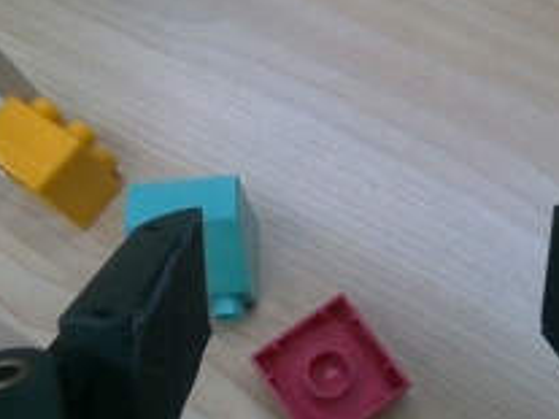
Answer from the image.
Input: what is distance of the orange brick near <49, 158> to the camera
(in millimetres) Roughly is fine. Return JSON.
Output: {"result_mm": 174}
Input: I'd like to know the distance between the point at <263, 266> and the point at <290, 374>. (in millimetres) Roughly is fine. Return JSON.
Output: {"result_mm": 36}
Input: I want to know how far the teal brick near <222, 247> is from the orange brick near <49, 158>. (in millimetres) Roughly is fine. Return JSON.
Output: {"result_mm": 58}
